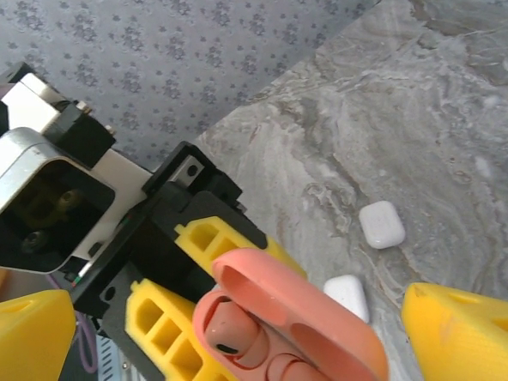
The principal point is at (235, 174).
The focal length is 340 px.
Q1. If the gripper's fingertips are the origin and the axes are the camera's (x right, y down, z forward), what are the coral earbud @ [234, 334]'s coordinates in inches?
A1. [0.0, 0.5, 0.3]

